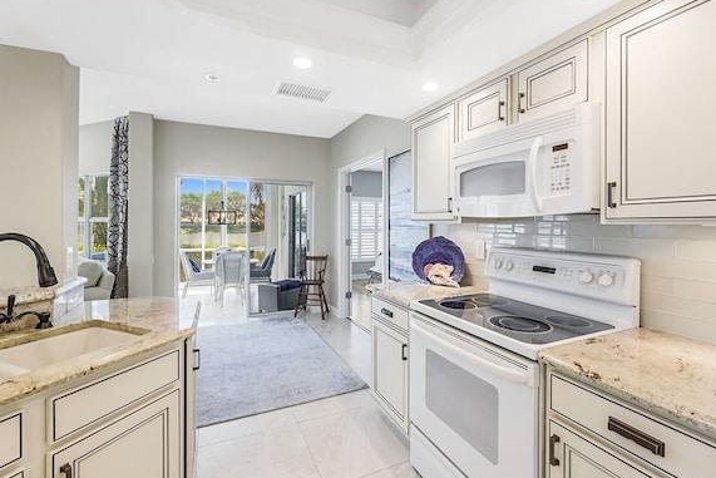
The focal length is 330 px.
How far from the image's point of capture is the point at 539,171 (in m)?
1.56

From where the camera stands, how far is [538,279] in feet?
5.93

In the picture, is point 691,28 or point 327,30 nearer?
point 691,28

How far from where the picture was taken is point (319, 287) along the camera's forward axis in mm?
5108

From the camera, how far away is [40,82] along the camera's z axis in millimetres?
1916

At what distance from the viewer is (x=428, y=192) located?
246 centimetres

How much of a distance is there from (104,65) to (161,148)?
2638 mm

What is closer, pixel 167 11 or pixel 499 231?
pixel 167 11

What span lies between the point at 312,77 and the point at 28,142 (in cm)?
169

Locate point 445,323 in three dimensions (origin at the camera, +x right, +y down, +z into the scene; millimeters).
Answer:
(448, 426, 1680)

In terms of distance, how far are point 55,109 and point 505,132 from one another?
2572 millimetres

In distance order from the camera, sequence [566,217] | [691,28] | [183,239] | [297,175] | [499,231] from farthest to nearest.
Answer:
1. [183,239]
2. [297,175]
3. [499,231]
4. [566,217]
5. [691,28]

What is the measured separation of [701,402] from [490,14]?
157 cm

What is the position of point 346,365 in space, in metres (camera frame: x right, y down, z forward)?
(-0.11, 1.26, 3.31)

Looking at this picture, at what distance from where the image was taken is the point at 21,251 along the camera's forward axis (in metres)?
1.92

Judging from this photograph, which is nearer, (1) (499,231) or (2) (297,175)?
(1) (499,231)

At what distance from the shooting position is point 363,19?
5.90ft

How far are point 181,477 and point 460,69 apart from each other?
2.53m

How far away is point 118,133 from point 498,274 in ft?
16.4

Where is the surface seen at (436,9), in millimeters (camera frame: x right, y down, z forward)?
(405, -1173, 1658)

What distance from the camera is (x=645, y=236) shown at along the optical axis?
145 centimetres

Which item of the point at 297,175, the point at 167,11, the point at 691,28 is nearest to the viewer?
the point at 691,28

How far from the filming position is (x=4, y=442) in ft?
2.89
